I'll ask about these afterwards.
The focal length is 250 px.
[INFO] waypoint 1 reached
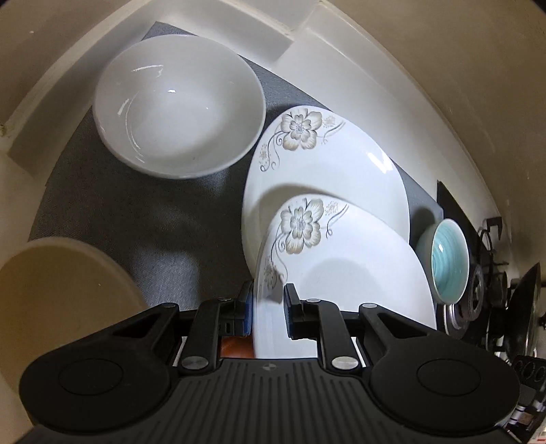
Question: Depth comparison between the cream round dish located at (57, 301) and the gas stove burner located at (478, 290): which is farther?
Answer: I think the gas stove burner.

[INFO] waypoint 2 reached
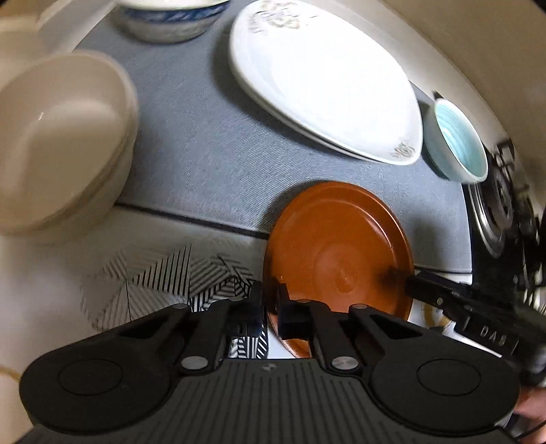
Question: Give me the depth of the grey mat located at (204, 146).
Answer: I'd estimate 16.3 centimetres.

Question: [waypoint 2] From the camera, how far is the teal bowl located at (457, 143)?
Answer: It's about 28.6 centimetres away.

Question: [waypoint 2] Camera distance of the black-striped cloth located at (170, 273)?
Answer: Close to 14.0 centimetres.

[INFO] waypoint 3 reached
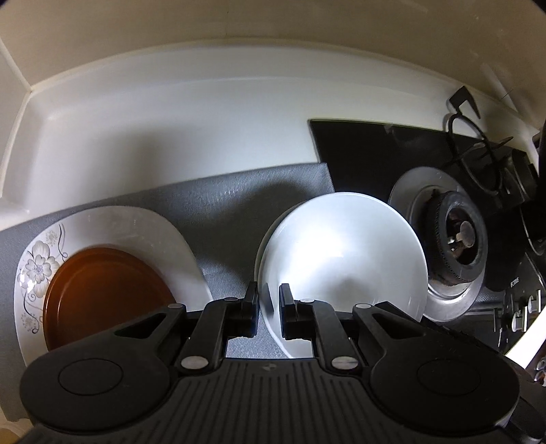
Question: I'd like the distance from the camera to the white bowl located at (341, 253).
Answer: I'd estimate 17.2 centimetres.

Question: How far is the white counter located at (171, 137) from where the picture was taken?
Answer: 24.7 centimetres, roughly.

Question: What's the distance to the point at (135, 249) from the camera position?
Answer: 18.8 centimetres.

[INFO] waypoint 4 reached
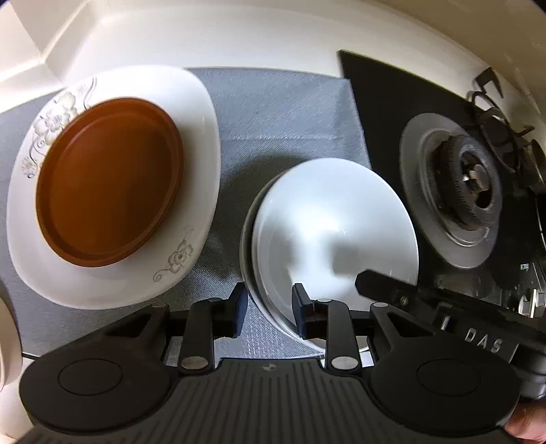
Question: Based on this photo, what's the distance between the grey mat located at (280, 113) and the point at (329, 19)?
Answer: Best guess: 21.2 centimetres.

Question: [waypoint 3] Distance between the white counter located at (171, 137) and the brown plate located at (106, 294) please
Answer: 17.1 centimetres

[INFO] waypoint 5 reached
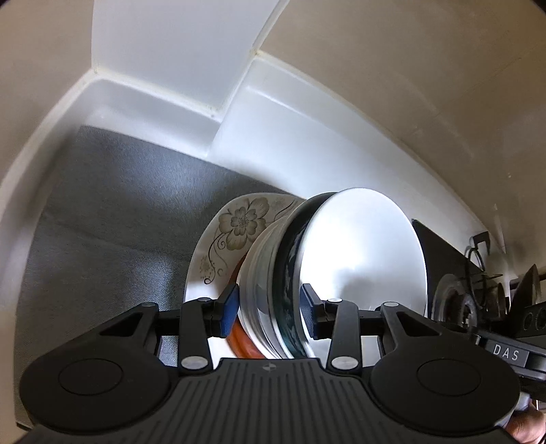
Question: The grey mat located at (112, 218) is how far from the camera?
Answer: Around 19.2 centimetres.

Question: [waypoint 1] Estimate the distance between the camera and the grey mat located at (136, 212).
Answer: About 16.5 centimetres from the camera.

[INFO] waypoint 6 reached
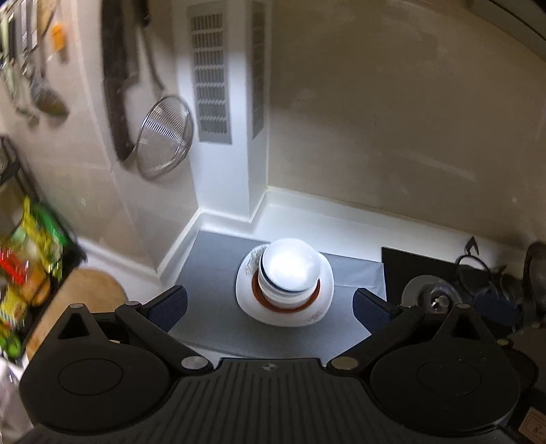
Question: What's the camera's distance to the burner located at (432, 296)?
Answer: 50.5 centimetres, roughly.

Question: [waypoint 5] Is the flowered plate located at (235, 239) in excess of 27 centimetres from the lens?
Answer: No.

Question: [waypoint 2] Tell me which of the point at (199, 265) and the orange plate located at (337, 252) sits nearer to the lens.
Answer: Going with the point at (199, 265).

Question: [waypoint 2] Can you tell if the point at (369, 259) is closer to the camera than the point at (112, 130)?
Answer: No.

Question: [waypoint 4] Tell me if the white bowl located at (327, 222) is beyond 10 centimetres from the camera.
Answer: Yes.

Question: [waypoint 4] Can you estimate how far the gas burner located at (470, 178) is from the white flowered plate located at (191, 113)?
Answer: About 29.1 centimetres, straight-line.

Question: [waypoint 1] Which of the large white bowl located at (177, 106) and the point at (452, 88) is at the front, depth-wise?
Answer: It's the large white bowl located at (177, 106).

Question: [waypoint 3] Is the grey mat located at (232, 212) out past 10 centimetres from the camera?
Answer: Yes.

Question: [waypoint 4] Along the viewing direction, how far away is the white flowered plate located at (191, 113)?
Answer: Around 18.2 centimetres.

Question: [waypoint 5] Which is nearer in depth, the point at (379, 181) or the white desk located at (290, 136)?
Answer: The white desk located at (290, 136) is the nearer one.

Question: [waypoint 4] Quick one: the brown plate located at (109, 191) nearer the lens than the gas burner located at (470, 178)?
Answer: Yes.

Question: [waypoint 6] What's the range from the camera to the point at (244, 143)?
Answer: I'd say 51.0 centimetres.

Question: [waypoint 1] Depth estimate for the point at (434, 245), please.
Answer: That's 32.1 centimetres.

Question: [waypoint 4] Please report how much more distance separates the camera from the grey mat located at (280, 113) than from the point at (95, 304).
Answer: The gap is 7.7 centimetres.

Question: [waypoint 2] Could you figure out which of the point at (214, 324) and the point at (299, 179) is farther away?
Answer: The point at (299, 179) lies farther out.

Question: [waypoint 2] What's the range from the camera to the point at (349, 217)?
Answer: The depth is 18.9 centimetres.

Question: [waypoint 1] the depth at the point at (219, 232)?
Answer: 19.2 centimetres from the camera.

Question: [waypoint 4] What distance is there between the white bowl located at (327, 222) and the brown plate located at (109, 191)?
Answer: Approximately 17.4 centimetres.

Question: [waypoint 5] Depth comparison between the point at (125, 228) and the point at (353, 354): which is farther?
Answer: The point at (125, 228) is farther.

